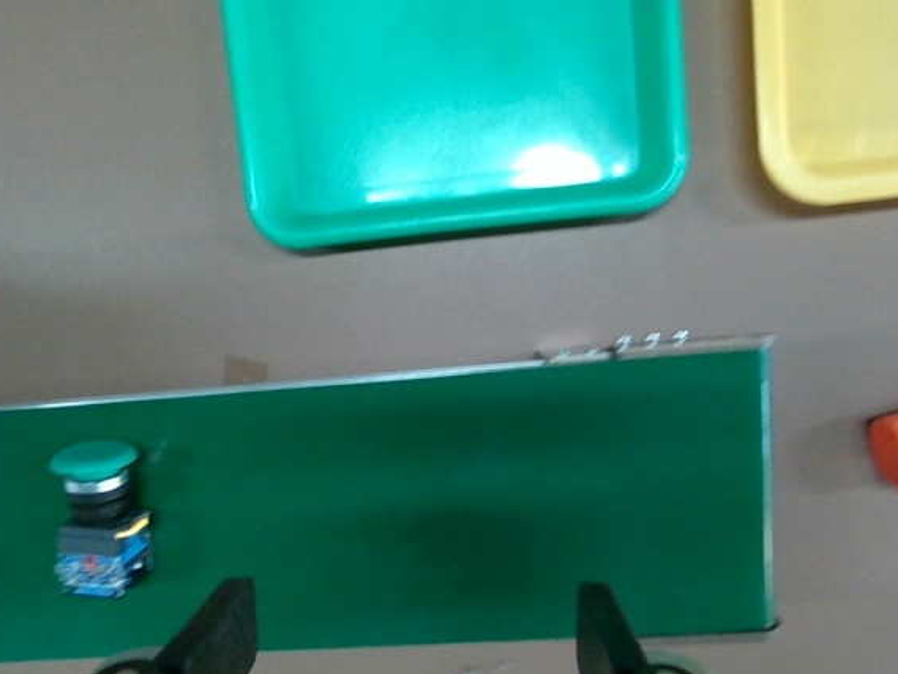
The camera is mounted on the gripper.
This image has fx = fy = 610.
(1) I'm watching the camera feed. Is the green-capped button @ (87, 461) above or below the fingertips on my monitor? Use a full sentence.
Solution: The green-capped button @ (87, 461) appears above the fingertips in the image.
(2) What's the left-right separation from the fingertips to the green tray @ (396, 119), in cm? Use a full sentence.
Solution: Taken left-right from the claw, the green tray @ (396, 119) is located 2.6 centimetres to the left.
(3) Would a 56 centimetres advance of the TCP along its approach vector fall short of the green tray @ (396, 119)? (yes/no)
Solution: No.
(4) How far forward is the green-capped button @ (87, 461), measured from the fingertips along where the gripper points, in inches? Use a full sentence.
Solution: The forward distance from the fingertips along the gripper's axis to the green-capped button @ (87, 461) is 6.4 inches.
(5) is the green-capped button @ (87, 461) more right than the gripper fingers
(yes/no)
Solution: No.
